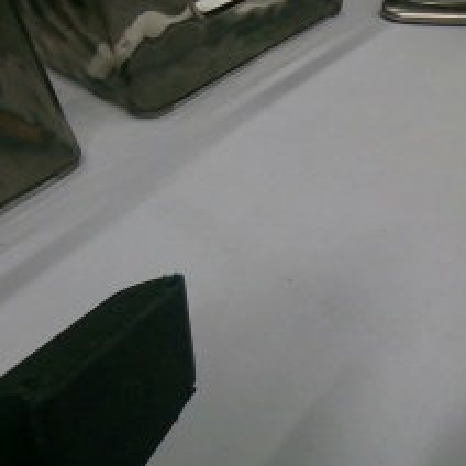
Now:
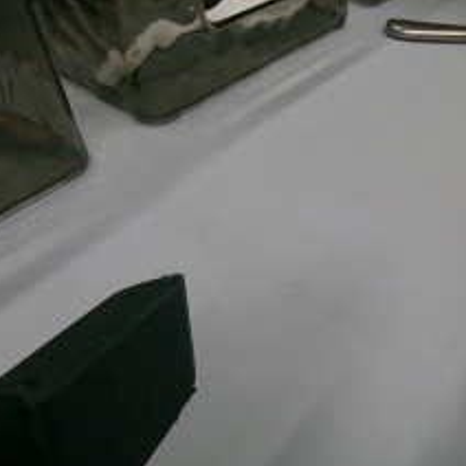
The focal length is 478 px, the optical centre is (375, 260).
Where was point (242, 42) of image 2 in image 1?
[235, 31]
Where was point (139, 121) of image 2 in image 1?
[131, 115]
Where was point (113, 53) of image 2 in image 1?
[102, 46]
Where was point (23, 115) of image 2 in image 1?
[11, 111]
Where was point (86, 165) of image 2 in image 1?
[78, 161]
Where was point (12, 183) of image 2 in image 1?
[3, 181]
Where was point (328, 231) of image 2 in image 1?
[325, 224]
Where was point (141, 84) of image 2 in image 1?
[132, 77]
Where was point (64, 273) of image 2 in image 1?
[58, 271]
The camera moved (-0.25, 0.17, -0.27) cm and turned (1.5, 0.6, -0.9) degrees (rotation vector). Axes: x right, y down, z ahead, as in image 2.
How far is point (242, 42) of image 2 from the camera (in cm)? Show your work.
In image 1: (235, 31)
Lens distortion: small
Corrected for the turn = (235, 31) rotated by (-1.5, -0.6, 0.9) degrees = (235, 43)
Parallax in x = 235 − 242 = -7 px, too small to triangulate
Estimated depth ≈ 22.3 cm
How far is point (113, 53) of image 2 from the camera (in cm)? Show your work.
In image 1: (102, 46)
Lens distortion: small
Corrected for the turn = (102, 46) rotated by (-1.5, -0.6, 0.9) degrees = (102, 55)
Parallax in x = 102 − 113 = -11 px
Pixels from centre = 102 − 375 = -273 px
Depth = (focal length × move right − pixels from centre × move ahead) ÷ parallax = (478 × (-0.25) − (-273) × (-0.27)) ÷ (-11) = (-119.5 − 73.71) ÷ (-11) = -193.21 ÷ (-11) = 17.6 cm
